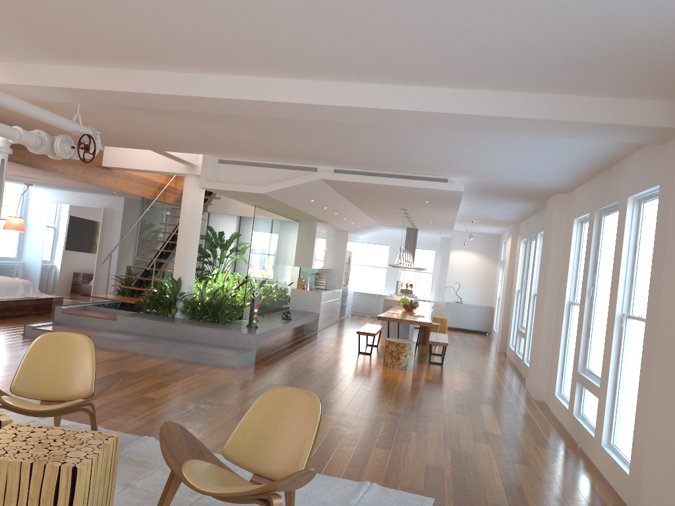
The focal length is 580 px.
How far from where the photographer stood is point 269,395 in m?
3.46

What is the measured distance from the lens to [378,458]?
181 inches

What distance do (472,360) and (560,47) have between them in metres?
8.11

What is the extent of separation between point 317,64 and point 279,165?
3886 millimetres

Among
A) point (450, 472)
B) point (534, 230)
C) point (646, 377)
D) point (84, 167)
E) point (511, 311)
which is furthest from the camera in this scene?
point (511, 311)

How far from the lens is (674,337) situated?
3401mm

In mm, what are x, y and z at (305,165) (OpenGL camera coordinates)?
(-417, 1138, -7619)

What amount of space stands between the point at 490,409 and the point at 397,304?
4.65m

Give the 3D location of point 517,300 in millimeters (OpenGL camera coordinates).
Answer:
(3588, -938, -11634)

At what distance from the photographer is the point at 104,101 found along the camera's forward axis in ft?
16.1

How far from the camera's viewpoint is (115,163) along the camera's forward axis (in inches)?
361

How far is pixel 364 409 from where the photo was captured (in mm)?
6106

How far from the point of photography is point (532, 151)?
5354mm

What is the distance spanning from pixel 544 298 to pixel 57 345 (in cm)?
584

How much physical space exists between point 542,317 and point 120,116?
18.5 feet

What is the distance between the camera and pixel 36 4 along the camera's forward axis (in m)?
3.40

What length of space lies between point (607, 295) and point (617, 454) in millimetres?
1524

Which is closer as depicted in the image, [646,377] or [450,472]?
[646,377]

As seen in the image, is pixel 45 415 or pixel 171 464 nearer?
pixel 171 464

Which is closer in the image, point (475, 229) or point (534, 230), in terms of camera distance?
point (534, 230)

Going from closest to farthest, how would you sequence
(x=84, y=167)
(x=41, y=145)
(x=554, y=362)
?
(x=41, y=145) < (x=554, y=362) < (x=84, y=167)

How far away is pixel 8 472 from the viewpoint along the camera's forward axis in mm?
2463

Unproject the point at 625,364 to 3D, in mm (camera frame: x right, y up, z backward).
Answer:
(2377, -918, -4830)
